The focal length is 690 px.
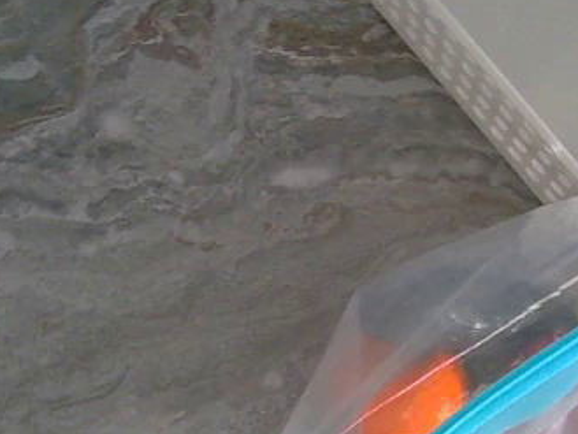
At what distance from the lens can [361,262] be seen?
14.93 inches

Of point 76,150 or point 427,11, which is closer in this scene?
point 427,11

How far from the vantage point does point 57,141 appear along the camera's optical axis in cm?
41.5

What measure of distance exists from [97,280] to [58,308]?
2.6 cm

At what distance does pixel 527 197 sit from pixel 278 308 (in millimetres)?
152

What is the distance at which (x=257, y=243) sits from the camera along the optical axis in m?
0.388

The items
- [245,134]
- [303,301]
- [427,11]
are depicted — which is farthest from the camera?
[245,134]

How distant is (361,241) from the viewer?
0.382 metres

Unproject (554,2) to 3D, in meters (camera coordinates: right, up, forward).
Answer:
(0.155, 0.125, 0.398)

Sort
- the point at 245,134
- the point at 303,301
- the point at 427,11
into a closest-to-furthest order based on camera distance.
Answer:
1. the point at 427,11
2. the point at 303,301
3. the point at 245,134

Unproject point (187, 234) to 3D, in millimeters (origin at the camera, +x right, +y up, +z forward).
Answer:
(-56, -10, 394)

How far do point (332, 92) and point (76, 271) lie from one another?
0.578 feet

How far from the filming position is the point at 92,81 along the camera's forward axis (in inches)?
16.60

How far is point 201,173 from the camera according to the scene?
40.1cm

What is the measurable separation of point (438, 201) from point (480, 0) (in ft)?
0.401

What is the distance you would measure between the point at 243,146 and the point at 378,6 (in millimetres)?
111

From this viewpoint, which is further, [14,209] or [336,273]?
[14,209]

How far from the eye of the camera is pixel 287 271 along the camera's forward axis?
0.383 metres

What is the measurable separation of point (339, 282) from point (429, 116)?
10.8 cm

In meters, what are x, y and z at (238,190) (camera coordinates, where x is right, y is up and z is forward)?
(-0.028, 0.014, 0.397)

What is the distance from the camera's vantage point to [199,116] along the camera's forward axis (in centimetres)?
40.9

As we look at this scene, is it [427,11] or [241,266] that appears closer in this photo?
[427,11]

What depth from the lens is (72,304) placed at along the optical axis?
391 millimetres
